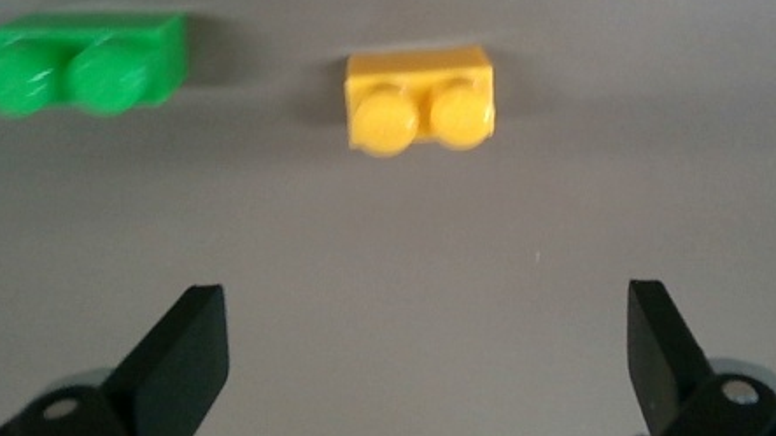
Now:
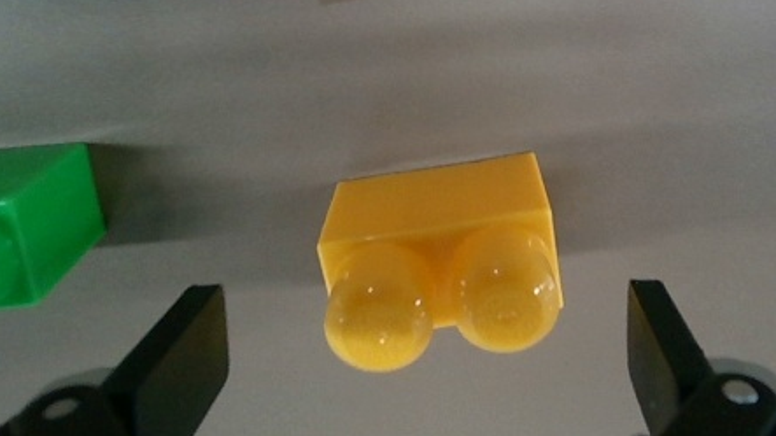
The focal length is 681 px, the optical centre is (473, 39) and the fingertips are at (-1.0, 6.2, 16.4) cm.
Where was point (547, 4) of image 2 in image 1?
out of view
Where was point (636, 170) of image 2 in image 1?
[547, 61]
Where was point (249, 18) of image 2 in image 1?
out of view
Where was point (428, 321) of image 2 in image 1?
[412, 128]
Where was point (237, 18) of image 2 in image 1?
out of view
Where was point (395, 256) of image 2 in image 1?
[391, 92]
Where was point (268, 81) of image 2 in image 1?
out of view
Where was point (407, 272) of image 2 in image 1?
[401, 99]
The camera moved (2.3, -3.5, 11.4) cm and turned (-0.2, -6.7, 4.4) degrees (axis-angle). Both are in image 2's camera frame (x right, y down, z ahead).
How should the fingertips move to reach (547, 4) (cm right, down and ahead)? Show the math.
Match in image 1: out of view, so can't triangulate
Estimated depth ≈ 20.4 cm
Right of the camera = (x − centre x) × depth ÷ focal length = (547 − 473) × 20.4 ÷ 681 = 2.2 cm
Down from the camera = (y − centre y) × depth ÷ focal length = (4 − 39) × 20.4 ÷ 681 = -1.0 cm
Offset = (right, down, depth) − fingertips = (2.2, -1.0, 20.4) − (-1.0, 6.2, 16.4) = (3.2, -7.2, 4.0) cm
Between the fingers? no
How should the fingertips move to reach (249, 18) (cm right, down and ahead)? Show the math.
Match in image 1: out of view, so can't triangulate
Estimated depth ≈ 20.0 cm
Right of the camera = (x − centre x) × depth ÷ focal length = (249 − 473) × 20.0 ÷ 681 = -6.6 cm
Down from the camera = (y − centre y) × depth ÷ focal length = (18 − 39) × 20.0 ÷ 681 = -0.6 cm
Offset = (right, down, depth) − fingertips = (-6.6, -0.6, 20.0) − (-1.0, 6.2, 16.4) = (-5.6, -6.8, 3.6) cm
Between the fingers? no
